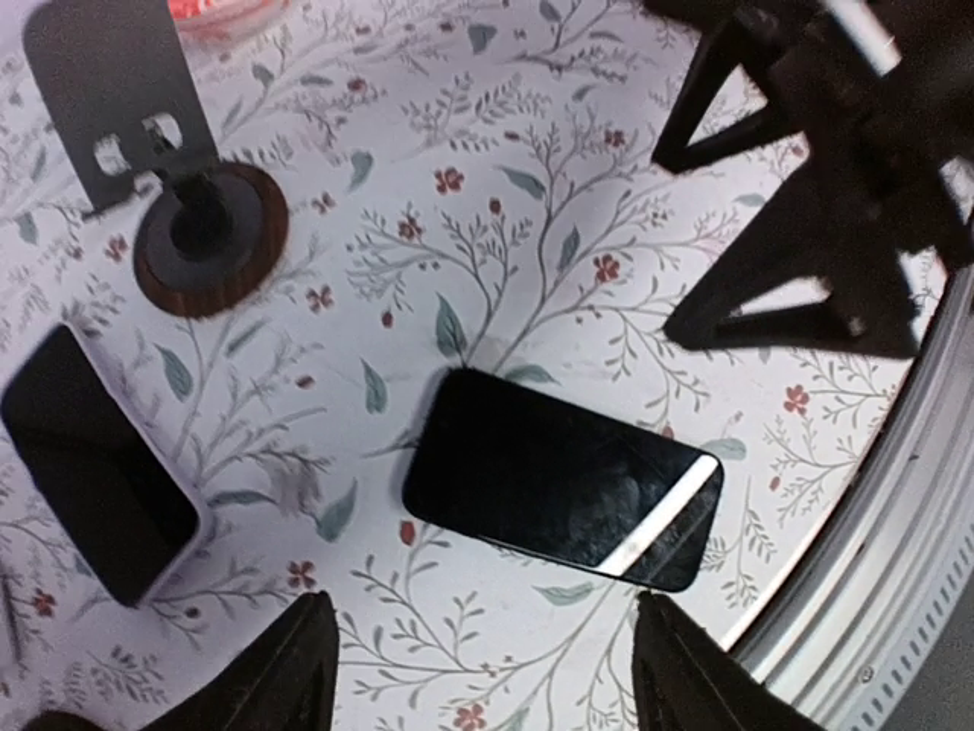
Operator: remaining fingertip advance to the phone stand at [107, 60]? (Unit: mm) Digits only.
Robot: 120
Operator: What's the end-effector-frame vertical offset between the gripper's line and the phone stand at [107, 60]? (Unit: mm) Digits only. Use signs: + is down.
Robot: -132
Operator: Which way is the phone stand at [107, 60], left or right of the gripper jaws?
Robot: left
